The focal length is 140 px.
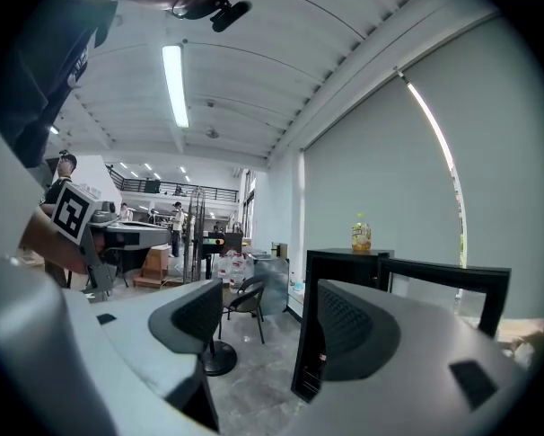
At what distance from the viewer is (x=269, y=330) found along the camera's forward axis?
4.491 feet

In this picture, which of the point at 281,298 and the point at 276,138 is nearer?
the point at 281,298

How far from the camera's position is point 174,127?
70.81 inches

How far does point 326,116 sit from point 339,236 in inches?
62.71

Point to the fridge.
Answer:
[339,260]

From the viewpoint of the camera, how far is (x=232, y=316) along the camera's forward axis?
1.596 metres

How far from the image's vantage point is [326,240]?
162.6 centimetres

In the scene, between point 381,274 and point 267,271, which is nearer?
point 381,274

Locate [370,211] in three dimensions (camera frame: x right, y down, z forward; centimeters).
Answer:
(92.0, -5.8, 110.4)

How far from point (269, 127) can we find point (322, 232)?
205.2cm

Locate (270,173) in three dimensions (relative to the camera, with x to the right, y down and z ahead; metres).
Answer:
(-0.031, -1.103, 3.203)

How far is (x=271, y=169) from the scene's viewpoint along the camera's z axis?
3.152m

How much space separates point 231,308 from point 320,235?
4.485ft

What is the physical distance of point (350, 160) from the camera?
1332 millimetres

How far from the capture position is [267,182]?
3376mm

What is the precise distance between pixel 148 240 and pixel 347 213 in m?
1.569

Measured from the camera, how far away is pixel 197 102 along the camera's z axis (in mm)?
1513

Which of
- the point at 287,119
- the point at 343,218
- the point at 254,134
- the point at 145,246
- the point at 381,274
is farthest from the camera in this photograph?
the point at 254,134

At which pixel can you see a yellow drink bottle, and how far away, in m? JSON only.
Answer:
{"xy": [360, 235], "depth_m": 0.673}
